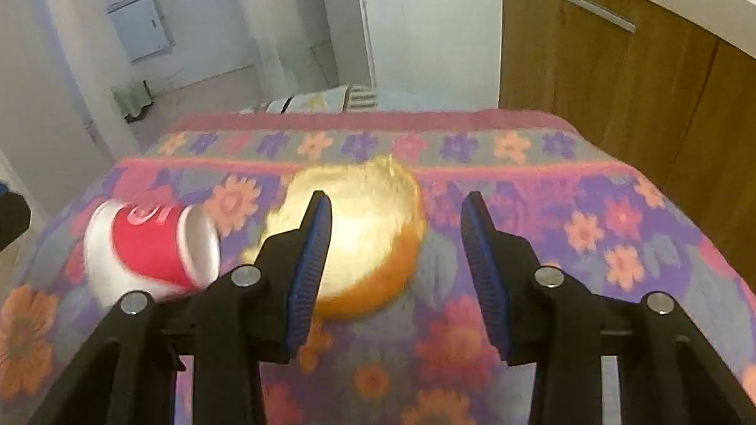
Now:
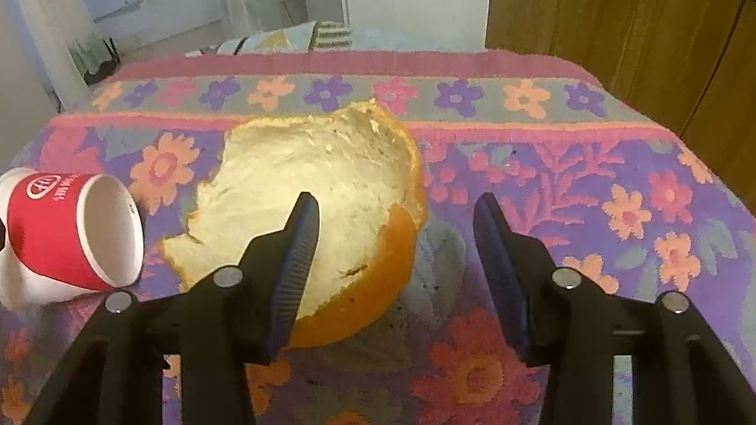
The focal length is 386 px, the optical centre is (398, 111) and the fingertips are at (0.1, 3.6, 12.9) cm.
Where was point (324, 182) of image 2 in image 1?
[357, 213]
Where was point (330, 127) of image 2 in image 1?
[363, 174]
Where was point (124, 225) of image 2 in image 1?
[208, 244]
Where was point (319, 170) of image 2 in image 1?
[354, 204]
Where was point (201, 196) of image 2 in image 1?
[269, 223]
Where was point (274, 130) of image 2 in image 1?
[323, 175]
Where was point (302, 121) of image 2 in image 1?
[344, 169]
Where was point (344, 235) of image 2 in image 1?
[369, 247]
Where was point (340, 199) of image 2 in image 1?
[369, 223]
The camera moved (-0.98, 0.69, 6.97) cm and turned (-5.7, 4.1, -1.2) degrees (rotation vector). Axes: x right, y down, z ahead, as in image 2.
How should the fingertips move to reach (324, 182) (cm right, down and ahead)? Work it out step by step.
In image 1: (357, 213)
Lens distortion: too large to triangulate
Depth ~ 15.1 cm
Right of the camera ~ -3.0 cm
Down from the camera ~ 2.9 cm
From the fingertips = (right, down, depth) - fingertips = (-3.0, 2.9, 15.1) - (0.1, 3.6, 12.9) = (-3.1, -0.7, 2.2) cm
Would the fingertips close on that exact spot? no
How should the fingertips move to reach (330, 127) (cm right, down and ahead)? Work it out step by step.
In image 1: (363, 174)
Lens distortion: small
With the camera's turn undone = (363, 174) rotated by (5.7, -4.1, 1.2) degrees = (335, 134)
Disparity in y = 134 - 127 = 7 px, too small to triangulate
Depth ~ 14.2 cm
Right of the camera = (x - centre x) * depth / focal length = (330 - 398) * 14.2 / 386 = -2.5 cm
Down from the camera = (y - centre y) * depth / focal length = (127 - 111) * 14.2 / 386 = 0.6 cm
From the fingertips = (right, down, depth) - fingertips = (-2.5, 0.6, 14.2) - (0.1, 3.6, 12.9) = (-2.6, -3.0, 1.3) cm
Would the fingertips close on that exact spot? no
